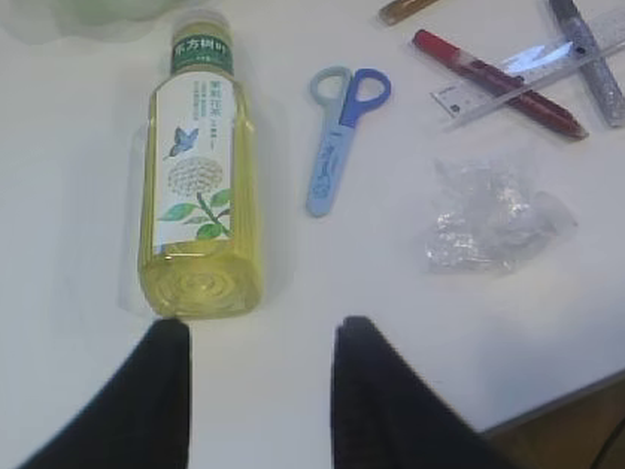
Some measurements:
the bottle at pixel (202, 268) left-right relation to gripper: Left
fingertip distance (the scissors at pixel (343, 109)): 0.368 m
the bottle at pixel (202, 268) along-axis offset from the gripper tips: 0.217 m
